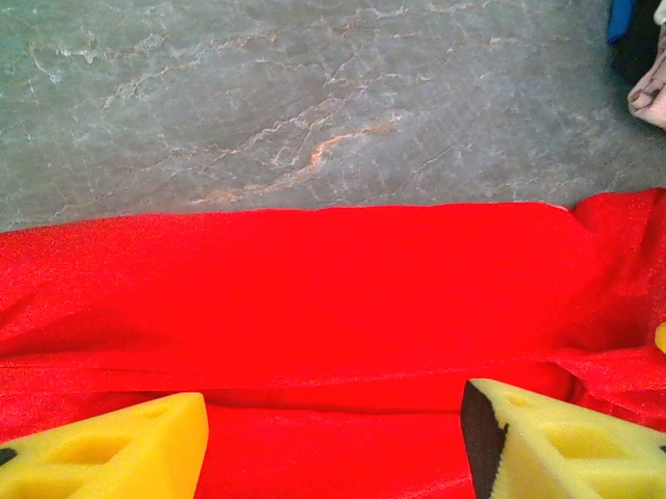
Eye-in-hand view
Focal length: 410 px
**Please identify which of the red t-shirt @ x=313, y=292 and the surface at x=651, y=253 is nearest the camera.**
The red t-shirt @ x=313, y=292

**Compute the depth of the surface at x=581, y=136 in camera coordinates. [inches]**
Approx. 15.6 in

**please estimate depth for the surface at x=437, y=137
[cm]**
Approx. 34.1 cm

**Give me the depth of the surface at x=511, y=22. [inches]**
Approx. 15.4 in

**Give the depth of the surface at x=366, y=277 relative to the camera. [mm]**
Approx. 289 mm

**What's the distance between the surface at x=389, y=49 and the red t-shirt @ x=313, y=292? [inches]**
Approx. 8.5 in

